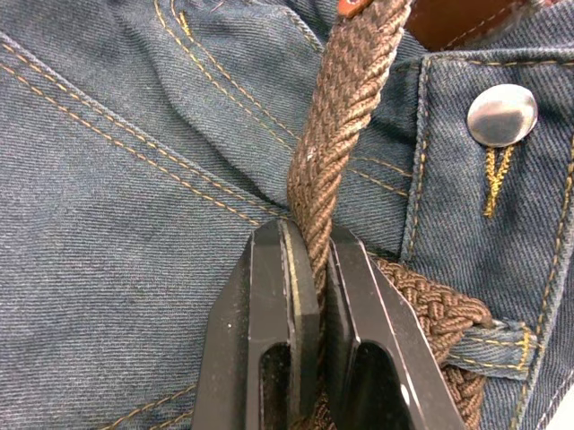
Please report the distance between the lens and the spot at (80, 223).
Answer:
The camera is 91 mm from the spot at (80, 223).
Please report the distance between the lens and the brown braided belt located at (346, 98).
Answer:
The camera is 69 mm from the brown braided belt located at (346, 98).
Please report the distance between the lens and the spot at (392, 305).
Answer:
The camera is 63 mm from the spot at (392, 305).
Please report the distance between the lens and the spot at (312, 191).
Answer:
The camera is 73 mm from the spot at (312, 191).
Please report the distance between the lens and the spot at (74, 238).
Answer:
The camera is 90 mm from the spot at (74, 238).
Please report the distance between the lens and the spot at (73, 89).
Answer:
The camera is 98 mm from the spot at (73, 89).
